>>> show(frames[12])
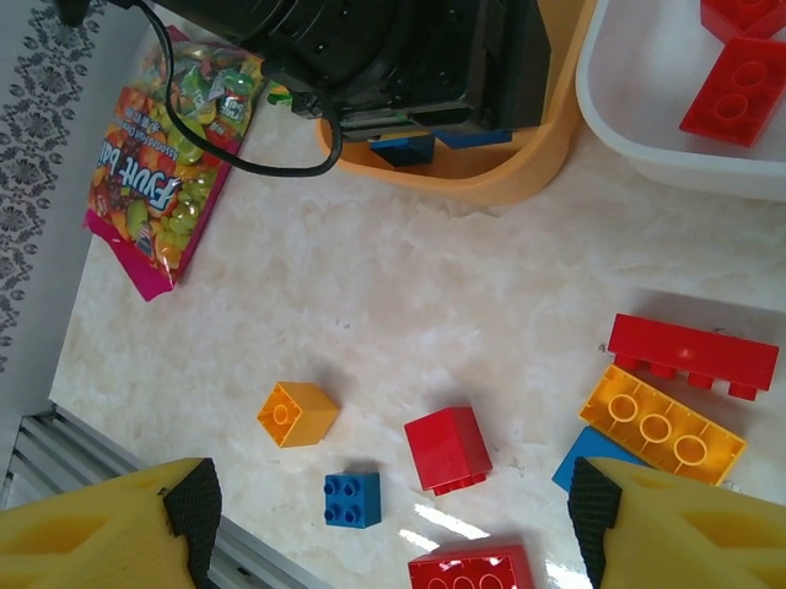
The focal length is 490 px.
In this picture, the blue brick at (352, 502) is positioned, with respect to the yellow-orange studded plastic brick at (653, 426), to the left.
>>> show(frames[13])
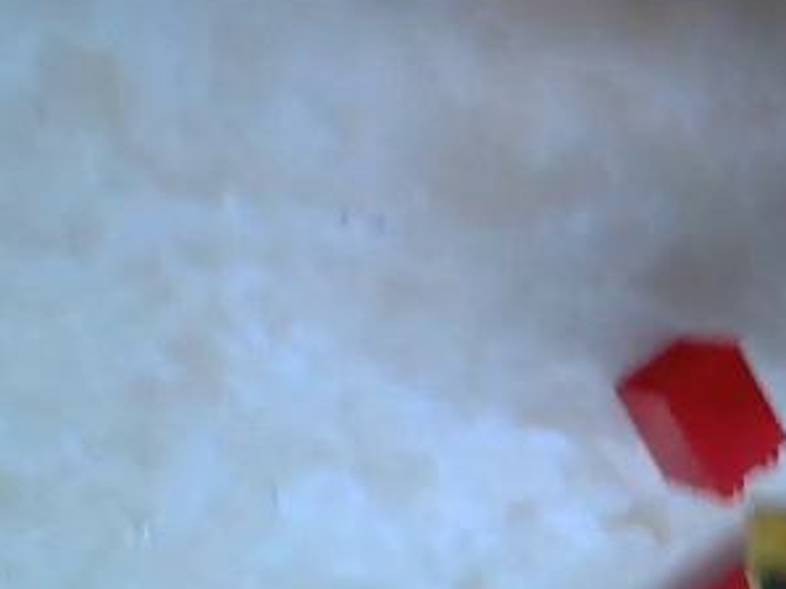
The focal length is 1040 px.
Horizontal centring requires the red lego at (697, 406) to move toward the left.
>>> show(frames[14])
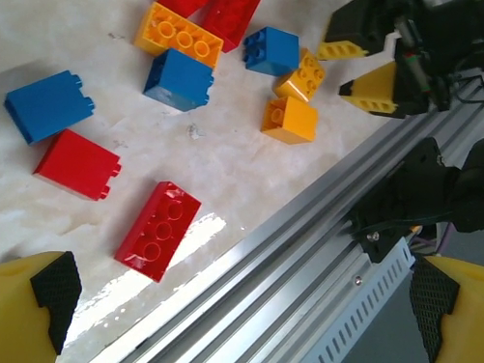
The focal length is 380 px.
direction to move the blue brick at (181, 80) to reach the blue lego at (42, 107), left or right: left
